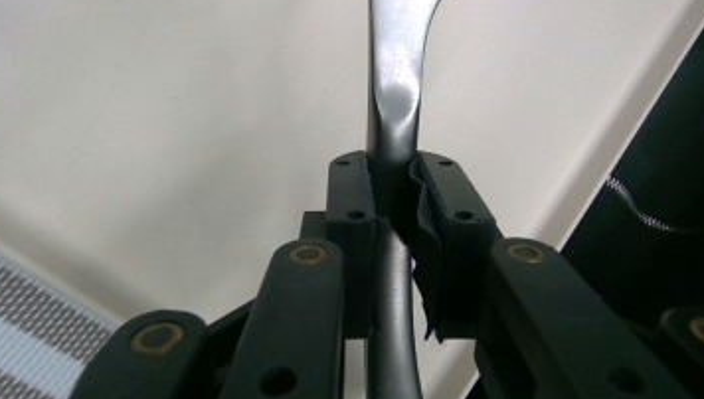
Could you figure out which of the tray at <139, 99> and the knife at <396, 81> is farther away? the tray
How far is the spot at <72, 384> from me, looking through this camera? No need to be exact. 0.12 metres
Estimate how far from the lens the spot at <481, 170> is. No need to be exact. 0.18 metres
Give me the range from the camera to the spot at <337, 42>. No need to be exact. 0.15 metres
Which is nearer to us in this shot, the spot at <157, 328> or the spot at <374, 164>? the spot at <157, 328>
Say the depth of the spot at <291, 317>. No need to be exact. 0.06 metres
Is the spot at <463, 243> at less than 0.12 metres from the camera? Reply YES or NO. YES
